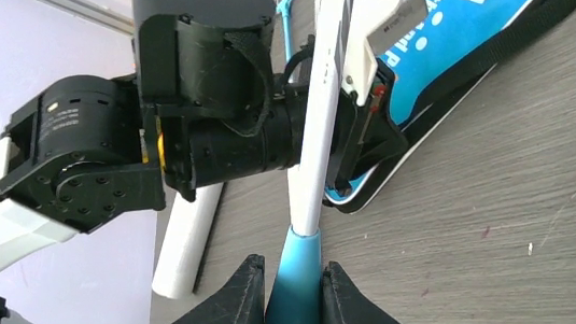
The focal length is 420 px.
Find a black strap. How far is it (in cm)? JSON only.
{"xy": [539, 19], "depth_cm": 30.7}
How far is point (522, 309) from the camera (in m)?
0.295
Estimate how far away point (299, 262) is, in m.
0.123
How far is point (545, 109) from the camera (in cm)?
30.1
